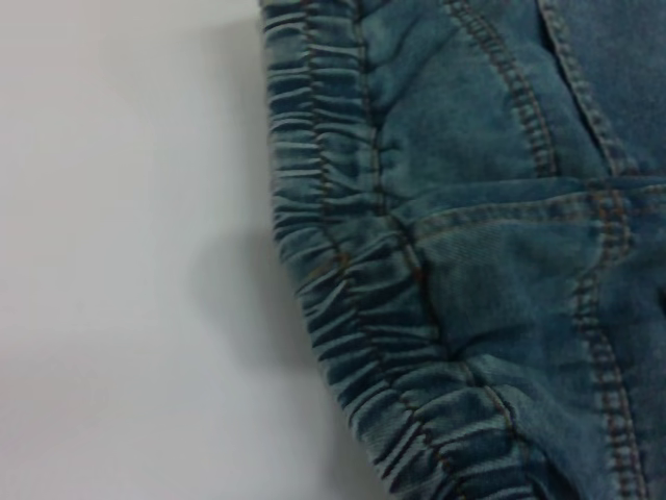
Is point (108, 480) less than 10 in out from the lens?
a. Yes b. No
a

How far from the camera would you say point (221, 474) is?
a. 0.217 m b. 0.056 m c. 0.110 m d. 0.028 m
a

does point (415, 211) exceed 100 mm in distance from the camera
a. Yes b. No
a

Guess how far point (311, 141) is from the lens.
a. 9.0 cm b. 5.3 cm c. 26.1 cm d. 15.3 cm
c

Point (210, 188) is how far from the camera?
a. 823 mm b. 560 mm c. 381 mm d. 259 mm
d

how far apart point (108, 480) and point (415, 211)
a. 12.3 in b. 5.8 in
b

